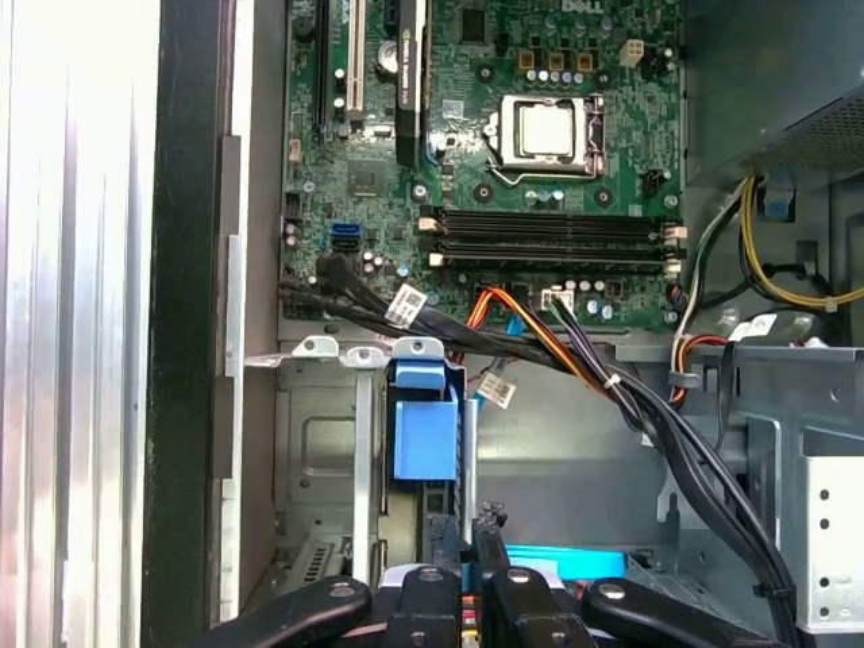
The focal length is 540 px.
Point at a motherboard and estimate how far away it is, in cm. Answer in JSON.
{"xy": [478, 142], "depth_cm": 32.7}
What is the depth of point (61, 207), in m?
0.32
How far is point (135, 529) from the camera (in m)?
0.32
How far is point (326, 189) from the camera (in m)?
0.32
